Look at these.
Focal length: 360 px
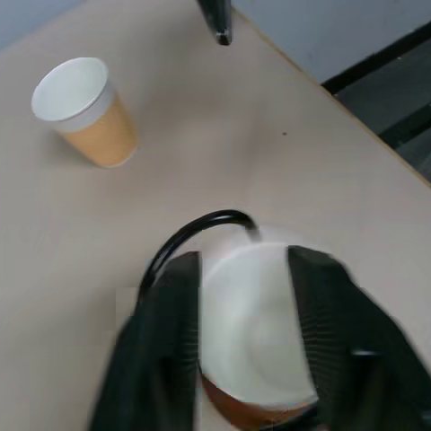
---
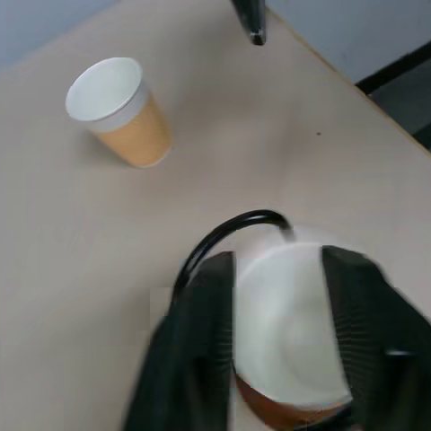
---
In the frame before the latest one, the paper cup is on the left.
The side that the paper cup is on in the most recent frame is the left.
